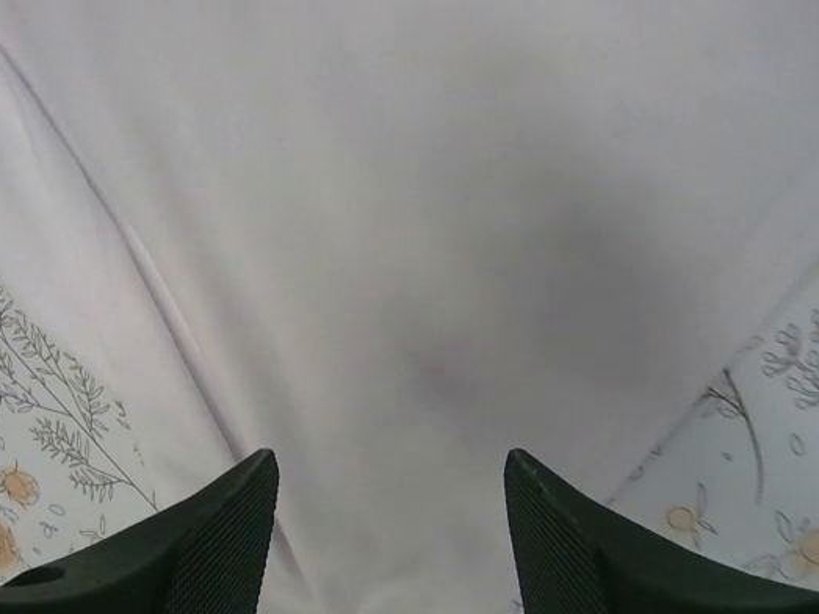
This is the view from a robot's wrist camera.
The left/right gap between the gripper fingers and the white t-shirt at 426,235 measures 11 mm right.
Along the tool axis, the white t-shirt at 426,235 sits beyond the tool tip by 87 mm.
